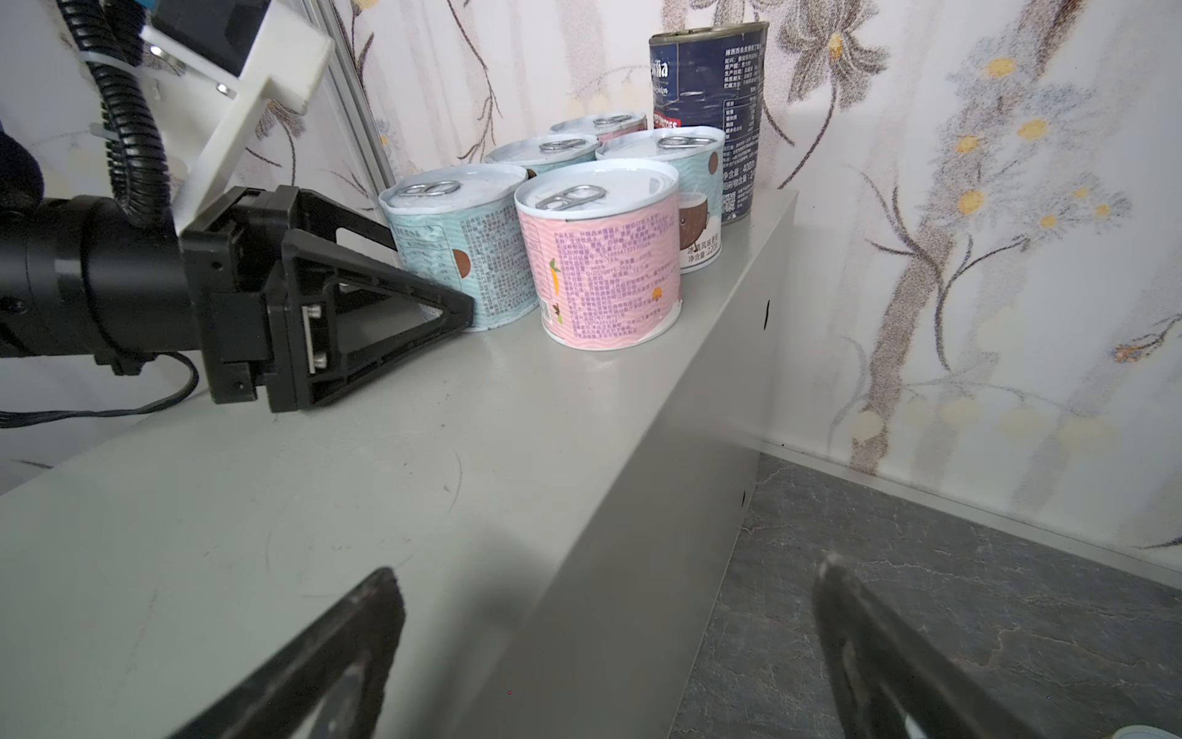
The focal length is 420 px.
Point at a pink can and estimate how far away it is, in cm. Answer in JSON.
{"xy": [598, 256], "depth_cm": 17.1}
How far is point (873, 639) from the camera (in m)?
0.072
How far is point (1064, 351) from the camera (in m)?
0.403
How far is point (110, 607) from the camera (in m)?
0.122
